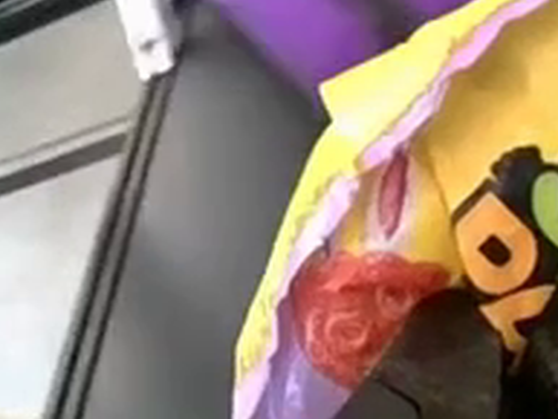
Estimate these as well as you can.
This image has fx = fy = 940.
The z-distance from the camera to point (368, 359) is three inches.
Checking point (192, 131) against point (177, 362), the one with less depth is point (177, 362).
The camera is separated from point (455, 374) by three inches.
The vector from point (30, 163) to point (21, 206) has a length of six inches.
The estimated depth of point (21, 206) from the camera is eighty-six inches.
